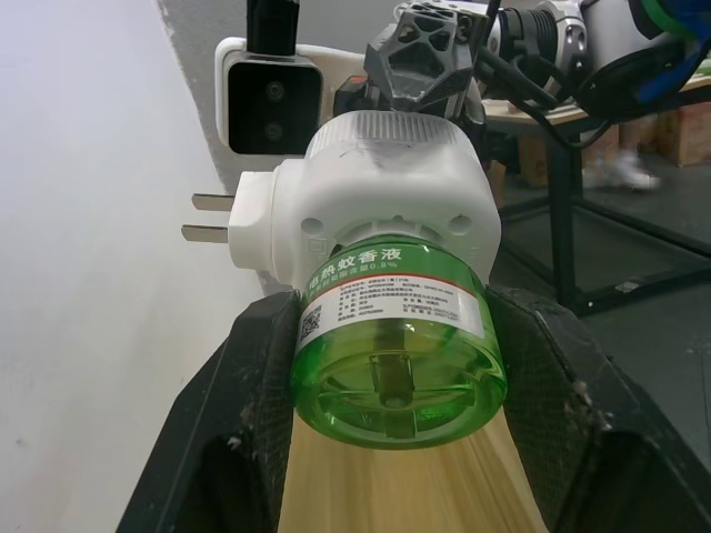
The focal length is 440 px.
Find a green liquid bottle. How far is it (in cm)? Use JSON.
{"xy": [398, 369], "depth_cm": 7.6}
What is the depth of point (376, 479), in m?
0.361
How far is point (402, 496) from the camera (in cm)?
34.0
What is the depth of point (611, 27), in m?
0.260
